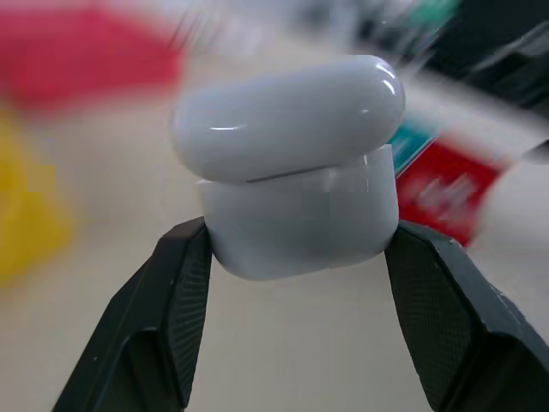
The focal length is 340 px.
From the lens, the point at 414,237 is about 8.0 cm away.
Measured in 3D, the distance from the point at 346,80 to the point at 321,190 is 2.6 cm.
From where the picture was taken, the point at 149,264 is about 7.1 cm away.
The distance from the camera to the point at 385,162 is 8.4 cm.
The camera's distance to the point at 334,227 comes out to 8.5 cm.
